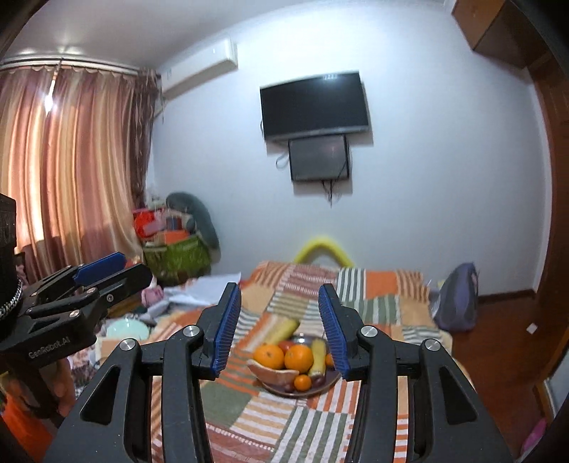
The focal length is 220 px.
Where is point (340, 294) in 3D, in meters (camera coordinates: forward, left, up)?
(0.709, -0.211, -0.198)

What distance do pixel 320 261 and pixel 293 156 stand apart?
0.76 meters

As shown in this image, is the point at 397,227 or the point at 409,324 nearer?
the point at 409,324

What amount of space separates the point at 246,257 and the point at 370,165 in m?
1.20

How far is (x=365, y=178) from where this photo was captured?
1.33 metres

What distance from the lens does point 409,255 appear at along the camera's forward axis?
4.375 ft

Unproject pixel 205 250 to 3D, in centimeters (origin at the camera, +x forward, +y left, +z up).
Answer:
(186.0, 63.8, -12.9)

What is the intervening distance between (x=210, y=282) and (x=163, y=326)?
577mm

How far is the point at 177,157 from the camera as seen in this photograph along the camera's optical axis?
6.068 ft

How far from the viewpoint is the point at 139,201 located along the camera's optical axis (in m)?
1.87

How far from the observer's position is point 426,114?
3.434ft

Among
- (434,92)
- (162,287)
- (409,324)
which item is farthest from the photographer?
(162,287)

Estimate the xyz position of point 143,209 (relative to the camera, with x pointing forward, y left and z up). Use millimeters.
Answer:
(1813, 1289, 250)

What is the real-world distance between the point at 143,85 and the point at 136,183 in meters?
1.07

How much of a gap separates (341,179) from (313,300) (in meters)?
0.95

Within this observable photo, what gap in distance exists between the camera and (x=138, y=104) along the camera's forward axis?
157.9cm

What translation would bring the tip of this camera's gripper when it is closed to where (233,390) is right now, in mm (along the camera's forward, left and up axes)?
(230, 92, -276)

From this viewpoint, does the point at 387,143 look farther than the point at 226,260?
No

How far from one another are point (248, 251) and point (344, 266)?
77.8 centimetres

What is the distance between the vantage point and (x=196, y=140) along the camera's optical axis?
1736 millimetres

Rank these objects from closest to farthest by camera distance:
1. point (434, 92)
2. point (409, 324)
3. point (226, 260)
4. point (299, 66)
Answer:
point (409, 324)
point (434, 92)
point (299, 66)
point (226, 260)

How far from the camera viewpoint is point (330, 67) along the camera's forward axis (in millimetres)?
1193

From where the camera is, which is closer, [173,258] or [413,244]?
[413,244]

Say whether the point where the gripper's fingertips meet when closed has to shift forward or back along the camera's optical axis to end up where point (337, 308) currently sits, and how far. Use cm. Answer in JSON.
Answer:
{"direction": "back", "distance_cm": 3.6}

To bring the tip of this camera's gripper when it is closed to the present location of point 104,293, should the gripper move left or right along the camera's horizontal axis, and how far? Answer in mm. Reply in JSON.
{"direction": "left", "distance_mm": 105}

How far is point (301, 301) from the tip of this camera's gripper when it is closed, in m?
0.60

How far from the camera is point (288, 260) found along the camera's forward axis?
168.1 centimetres
